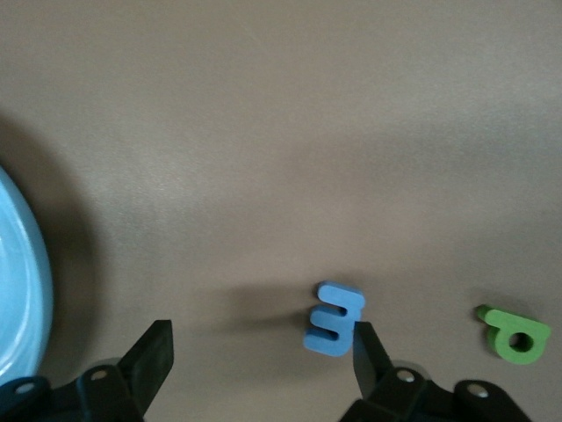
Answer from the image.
<question>need to line the fingers up with the blue plate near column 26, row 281, which way, left or right?</question>
<answer>left</answer>
<question>How far to go forward till I'm level with the blue plate in mm?</question>
<answer>8</answer>
<question>In the gripper's frame of reference, is the blue plate up or down from the jaws' axis, and how much in mm?</question>
<answer>up by 28</answer>
